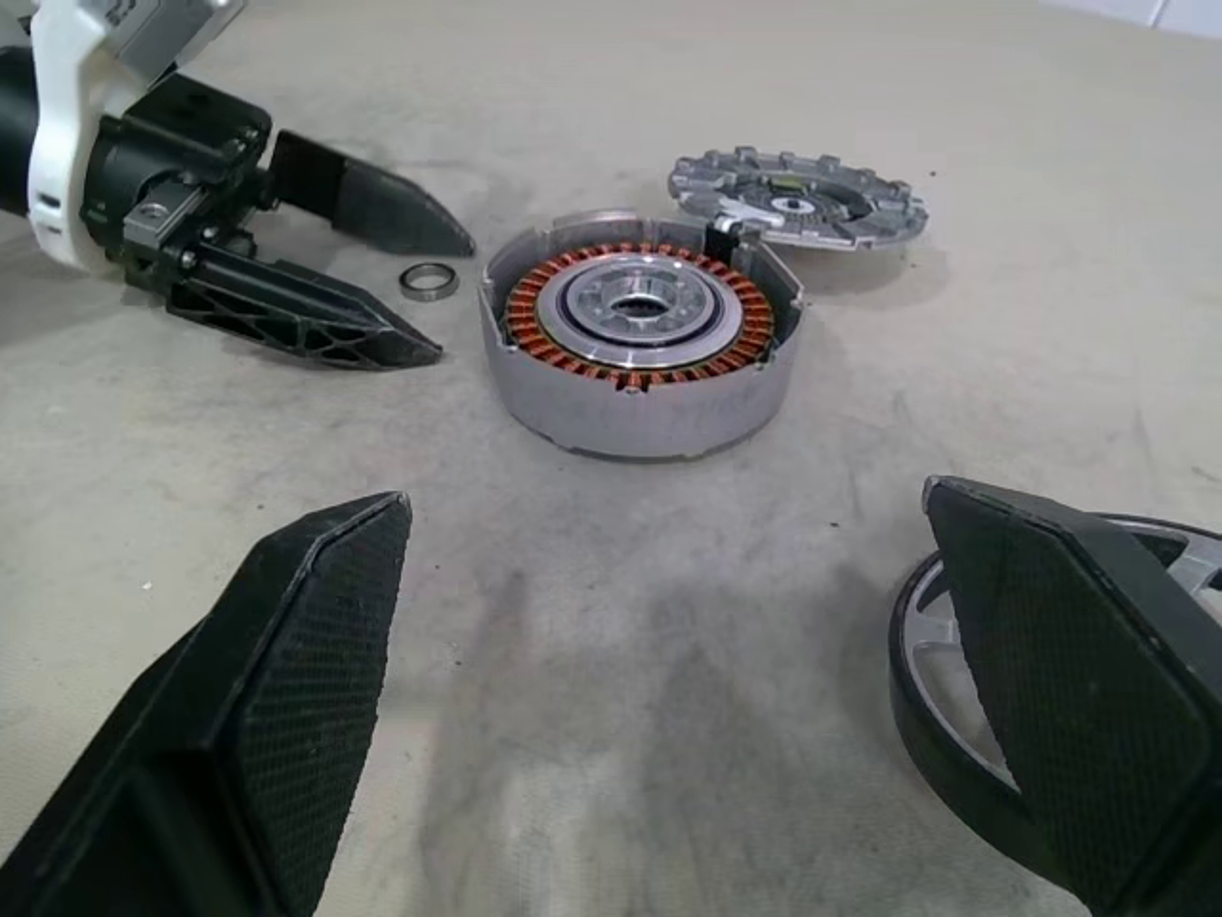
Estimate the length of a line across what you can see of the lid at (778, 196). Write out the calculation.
Physical size ≈ 8.9 cm
Opposite edges: (668, 184), (926, 214)
Size in pixels = √((926 - 668)² + (214 - 184)²) = 260 px
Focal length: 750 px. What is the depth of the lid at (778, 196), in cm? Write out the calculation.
Distance from the camera = focal length · physical size / size in pixels = 750 · 8.9 / 260 = 25.7 cm
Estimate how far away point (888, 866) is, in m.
0.130
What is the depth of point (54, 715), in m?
0.146
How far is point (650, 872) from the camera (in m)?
0.130
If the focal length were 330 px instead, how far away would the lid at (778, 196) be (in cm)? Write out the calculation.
Distance from the camera = focal length · physical size / size in pixels = 330 · 8.9 / 260 = 11.3 cm
